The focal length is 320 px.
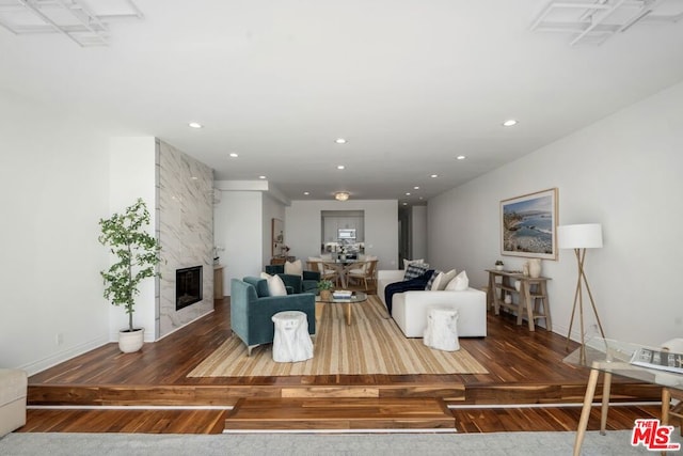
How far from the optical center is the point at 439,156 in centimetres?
520

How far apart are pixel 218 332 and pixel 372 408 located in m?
2.77

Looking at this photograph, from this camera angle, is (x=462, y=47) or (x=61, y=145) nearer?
(x=462, y=47)

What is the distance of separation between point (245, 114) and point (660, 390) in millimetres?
4847

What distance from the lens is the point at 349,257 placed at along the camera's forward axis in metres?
10.6

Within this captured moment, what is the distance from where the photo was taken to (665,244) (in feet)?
10.0

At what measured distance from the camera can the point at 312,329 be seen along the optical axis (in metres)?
4.04

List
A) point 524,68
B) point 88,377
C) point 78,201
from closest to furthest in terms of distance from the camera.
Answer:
point 524,68, point 88,377, point 78,201

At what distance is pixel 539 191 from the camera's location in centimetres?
485

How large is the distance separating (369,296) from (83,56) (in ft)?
21.3

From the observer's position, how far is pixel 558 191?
4469 millimetres

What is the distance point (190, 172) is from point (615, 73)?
5337 mm

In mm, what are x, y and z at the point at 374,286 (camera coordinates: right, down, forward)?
(927, 1672, 9125)

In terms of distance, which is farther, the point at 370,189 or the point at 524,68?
the point at 370,189

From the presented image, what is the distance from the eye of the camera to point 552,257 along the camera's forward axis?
4582mm

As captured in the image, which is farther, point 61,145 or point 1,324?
point 61,145

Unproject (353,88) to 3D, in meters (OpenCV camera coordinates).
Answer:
(0.11, -1.24, 2.83)

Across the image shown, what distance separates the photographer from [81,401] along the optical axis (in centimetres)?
294

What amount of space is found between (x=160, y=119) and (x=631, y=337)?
560 centimetres

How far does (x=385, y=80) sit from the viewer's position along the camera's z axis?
2.71 meters

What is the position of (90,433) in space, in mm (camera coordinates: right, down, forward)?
(-1985, 1619, 2531)

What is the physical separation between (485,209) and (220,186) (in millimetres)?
5832

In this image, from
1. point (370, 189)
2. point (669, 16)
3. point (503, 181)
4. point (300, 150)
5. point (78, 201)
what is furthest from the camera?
point (370, 189)
